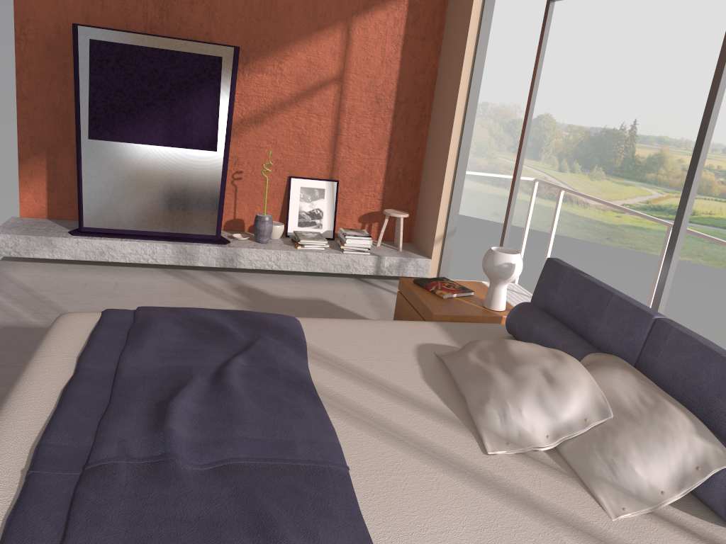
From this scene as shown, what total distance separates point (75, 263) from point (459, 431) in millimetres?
4061

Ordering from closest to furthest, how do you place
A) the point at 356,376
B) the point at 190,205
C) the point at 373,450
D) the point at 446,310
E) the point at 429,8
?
the point at 373,450 < the point at 356,376 < the point at 446,310 < the point at 190,205 < the point at 429,8

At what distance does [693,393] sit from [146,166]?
4.18 meters

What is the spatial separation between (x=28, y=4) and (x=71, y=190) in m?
1.45

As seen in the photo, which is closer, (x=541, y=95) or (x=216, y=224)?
(x=216, y=224)

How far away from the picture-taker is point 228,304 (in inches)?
185

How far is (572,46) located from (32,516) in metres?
21.7

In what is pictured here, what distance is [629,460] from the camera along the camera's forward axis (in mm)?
1954

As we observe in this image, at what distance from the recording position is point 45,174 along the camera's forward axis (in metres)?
5.23

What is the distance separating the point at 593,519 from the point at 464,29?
4.36m

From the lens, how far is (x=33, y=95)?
16.5ft

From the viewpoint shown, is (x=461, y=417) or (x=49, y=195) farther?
(x=49, y=195)

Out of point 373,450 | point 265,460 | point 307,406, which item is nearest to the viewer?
point 265,460

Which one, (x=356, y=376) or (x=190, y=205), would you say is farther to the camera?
(x=190, y=205)

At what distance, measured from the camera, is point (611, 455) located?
1.99m

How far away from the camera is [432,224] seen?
5.68m

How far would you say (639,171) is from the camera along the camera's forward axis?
20.2 meters

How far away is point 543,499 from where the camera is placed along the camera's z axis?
1869 millimetres

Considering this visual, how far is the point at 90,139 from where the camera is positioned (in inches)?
190

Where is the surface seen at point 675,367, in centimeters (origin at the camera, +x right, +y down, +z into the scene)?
(115, 35, 231)

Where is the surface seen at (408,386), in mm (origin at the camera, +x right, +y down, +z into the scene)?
(180, 451, 2478)

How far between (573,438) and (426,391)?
580 mm

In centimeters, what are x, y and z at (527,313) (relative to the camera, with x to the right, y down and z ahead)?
(79, 20, 301)
